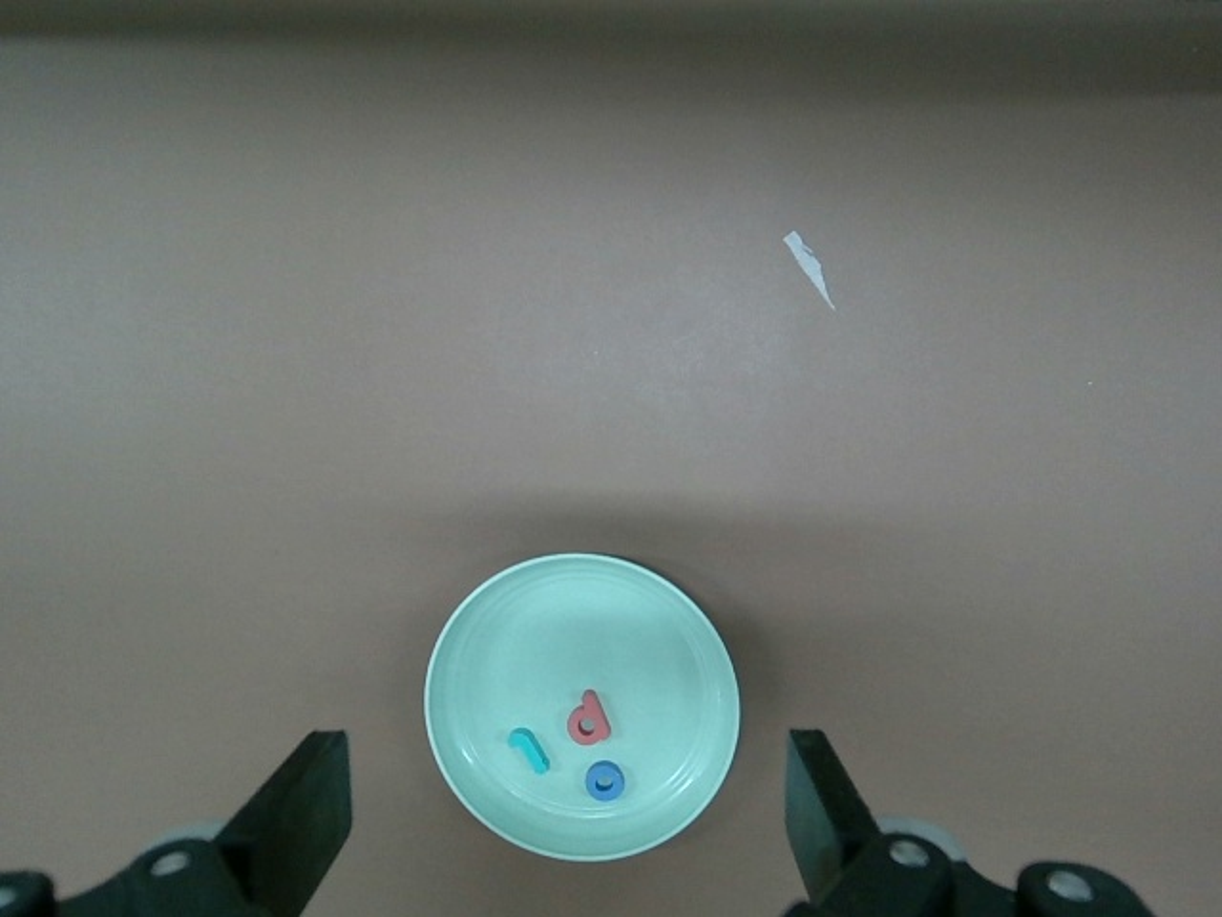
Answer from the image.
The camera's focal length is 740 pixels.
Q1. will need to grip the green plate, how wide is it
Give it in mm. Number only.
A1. 196

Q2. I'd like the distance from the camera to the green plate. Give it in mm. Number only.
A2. 478

